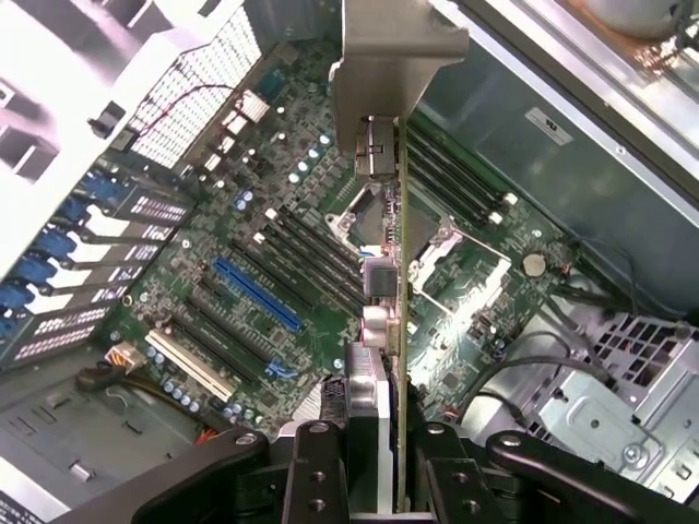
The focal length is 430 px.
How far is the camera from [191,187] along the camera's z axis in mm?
352

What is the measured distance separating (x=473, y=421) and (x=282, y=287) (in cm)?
20.8

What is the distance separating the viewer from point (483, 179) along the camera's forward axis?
0.364 metres

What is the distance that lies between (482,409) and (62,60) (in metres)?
0.482

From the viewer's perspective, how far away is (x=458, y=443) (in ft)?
0.336

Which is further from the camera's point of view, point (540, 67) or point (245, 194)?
point (245, 194)

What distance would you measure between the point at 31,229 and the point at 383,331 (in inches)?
7.55

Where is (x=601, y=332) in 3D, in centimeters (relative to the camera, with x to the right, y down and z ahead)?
(22.7, 5.9, 38.3)

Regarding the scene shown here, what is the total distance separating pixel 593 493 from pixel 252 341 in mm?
314

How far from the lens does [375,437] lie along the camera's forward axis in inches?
4.27

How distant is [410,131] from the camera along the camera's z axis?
0.364 m

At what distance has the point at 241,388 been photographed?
0.368 metres

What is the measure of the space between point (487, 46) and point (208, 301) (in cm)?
28.1

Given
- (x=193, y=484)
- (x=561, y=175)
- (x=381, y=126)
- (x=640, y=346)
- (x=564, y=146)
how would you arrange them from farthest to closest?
(x=640, y=346) > (x=561, y=175) > (x=564, y=146) > (x=381, y=126) > (x=193, y=484)

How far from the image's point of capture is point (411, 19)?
8.7 centimetres

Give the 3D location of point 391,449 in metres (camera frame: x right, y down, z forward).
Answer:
(0.011, 0.047, 0.111)

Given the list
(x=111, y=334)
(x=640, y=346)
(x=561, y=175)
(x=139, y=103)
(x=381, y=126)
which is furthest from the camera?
(x=111, y=334)

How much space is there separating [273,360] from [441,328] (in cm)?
14.5

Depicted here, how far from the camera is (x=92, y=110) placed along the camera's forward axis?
0.215 meters

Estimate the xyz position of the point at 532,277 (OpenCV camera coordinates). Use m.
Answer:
(0.158, 0.009, 0.368)

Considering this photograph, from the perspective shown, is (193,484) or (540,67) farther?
(540,67)

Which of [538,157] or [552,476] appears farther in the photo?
[538,157]

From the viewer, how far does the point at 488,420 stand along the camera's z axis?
38.5 cm
